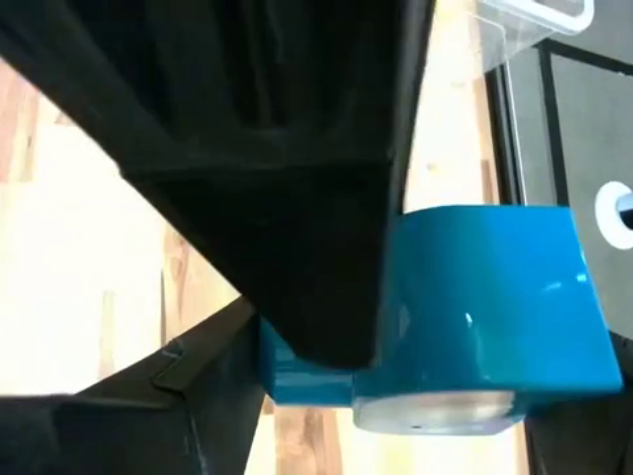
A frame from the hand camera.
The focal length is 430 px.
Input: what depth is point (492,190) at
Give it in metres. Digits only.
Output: 0.484
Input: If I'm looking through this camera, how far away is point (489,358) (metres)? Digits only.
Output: 0.064
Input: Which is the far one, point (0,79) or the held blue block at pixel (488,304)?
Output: point (0,79)
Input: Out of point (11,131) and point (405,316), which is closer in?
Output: point (405,316)
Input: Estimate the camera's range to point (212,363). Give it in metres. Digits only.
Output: 0.069
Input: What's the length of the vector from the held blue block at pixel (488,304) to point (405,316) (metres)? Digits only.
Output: 0.013
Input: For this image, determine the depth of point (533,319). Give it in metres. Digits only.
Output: 0.065
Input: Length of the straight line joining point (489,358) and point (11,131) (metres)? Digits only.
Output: 0.388
